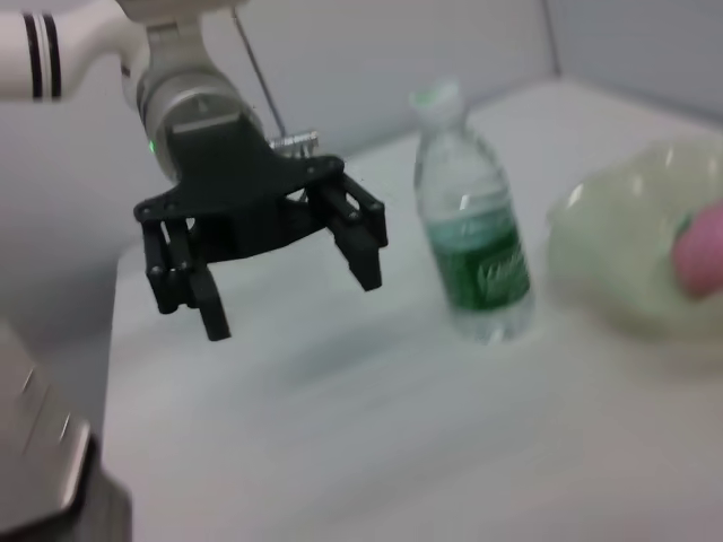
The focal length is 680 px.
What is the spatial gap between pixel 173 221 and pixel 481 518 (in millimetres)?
215

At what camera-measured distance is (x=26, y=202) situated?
2.615ft

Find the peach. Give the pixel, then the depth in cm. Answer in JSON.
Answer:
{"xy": [703, 250], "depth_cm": 41.4}

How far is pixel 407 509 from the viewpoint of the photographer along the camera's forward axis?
14.71 inches

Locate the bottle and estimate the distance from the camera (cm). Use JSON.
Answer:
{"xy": [473, 237], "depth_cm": 42.5}

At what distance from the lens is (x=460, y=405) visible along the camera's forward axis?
42.8 centimetres

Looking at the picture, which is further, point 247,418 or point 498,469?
point 247,418

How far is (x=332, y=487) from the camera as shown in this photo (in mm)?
404

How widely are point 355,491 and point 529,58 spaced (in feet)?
2.218

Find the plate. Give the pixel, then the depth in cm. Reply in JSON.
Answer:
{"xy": [621, 265], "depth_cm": 48.9}

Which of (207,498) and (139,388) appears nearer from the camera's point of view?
(207,498)

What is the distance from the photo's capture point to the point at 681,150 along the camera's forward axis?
20.23 inches

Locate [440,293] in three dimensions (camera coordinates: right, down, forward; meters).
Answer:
(0.057, 0.016, 0.545)

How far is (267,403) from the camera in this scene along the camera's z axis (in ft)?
1.610

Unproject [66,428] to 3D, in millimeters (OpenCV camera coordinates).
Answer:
(-749, 386, 1710)

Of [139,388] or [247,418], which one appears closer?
[247,418]

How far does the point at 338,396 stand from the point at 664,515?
22.0 centimetres

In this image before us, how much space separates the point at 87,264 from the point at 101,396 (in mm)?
191

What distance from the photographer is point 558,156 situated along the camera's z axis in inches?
27.36

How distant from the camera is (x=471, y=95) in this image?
2.956 ft
